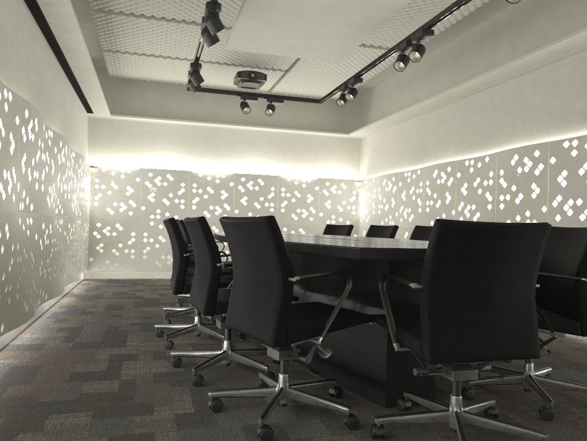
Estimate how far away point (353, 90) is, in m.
4.562
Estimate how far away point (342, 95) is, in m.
4.777
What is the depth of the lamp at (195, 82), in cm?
450.7
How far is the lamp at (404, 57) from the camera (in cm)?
370.4
